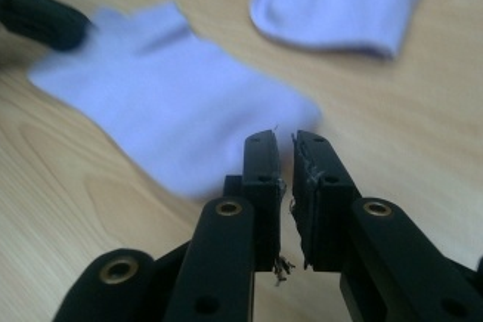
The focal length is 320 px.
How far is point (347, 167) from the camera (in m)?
0.151
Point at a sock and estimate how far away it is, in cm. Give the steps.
Position in the image: (173, 98)
Edges: (127, 154), (214, 45)
Span in the image = √((214 - 127)² + (154 - 45)²) = 139 px
True span ≈ 8.2 cm
Depth = focal length × true span / span in the image = 320 × 8.2 / 139 = 18.9 cm
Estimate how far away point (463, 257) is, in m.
0.127
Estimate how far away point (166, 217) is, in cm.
14.7
